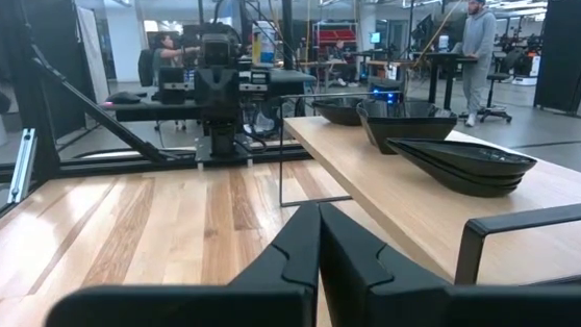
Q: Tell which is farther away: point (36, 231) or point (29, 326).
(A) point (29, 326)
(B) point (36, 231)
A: (B)
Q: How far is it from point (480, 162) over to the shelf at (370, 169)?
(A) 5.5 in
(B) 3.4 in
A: (B)
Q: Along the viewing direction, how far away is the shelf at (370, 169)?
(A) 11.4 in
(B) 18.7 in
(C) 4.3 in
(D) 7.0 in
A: (A)
